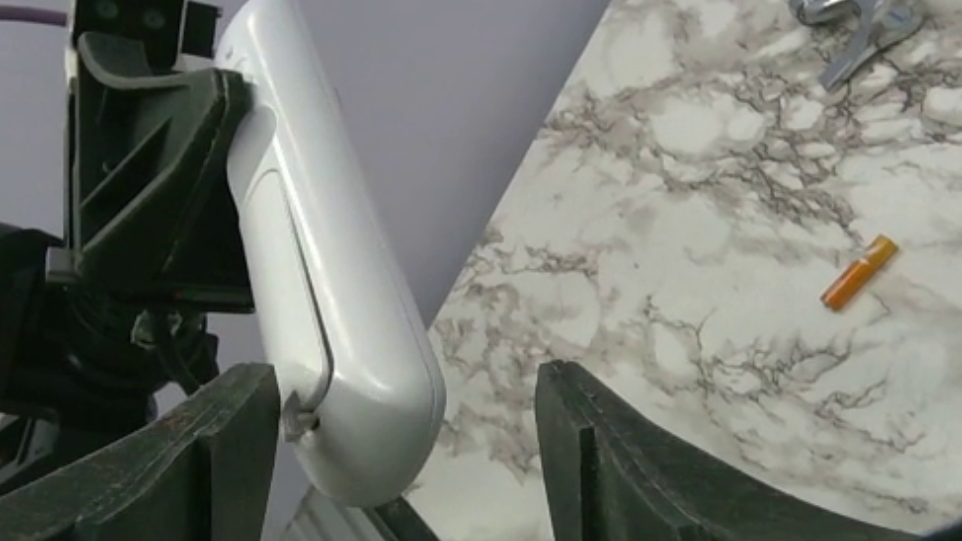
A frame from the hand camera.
- can u tell if the small orange-copper cylindrical battery is left or right of gripper
- Right
